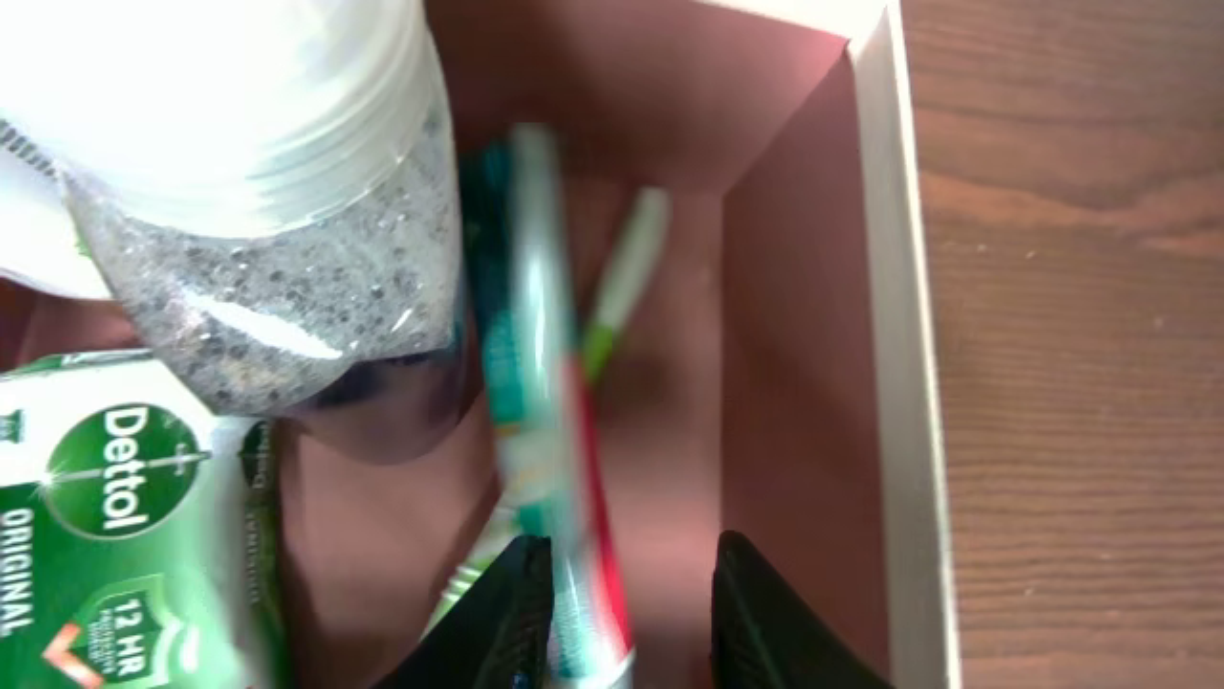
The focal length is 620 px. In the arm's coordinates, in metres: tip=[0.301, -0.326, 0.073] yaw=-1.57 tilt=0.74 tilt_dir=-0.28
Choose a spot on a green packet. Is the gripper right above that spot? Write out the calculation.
Green packet: at (138, 477)
Going straight down, the gripper lands at: (539, 539)
Error right in the picture ~ -0.088 m
Error up in the picture ~ 0.013 m
Picture right, in the arm's axes = (cos(yaw), sin(yaw)) = (cos(-1.57), sin(-1.57)) = (0.001, -1.000)
Picture up, in the arm's axes = (-sin(yaw), cos(yaw)) = (1.000, 0.001)
Move = error right * picture right + error up * picture up = -0.088 * (0.001, -1.000) + 0.013 * (1.000, 0.001) = (0.013, 0.088) m
Goal = tip + move = (0.301, -0.326) + (0.013, 0.088) = (0.314, -0.238) m
Length of the move = sqrt(0.013**2 + 0.088**2) = 0.089 m
Lined up (within 0.02 m)? 0.089 >= 0.02, so no
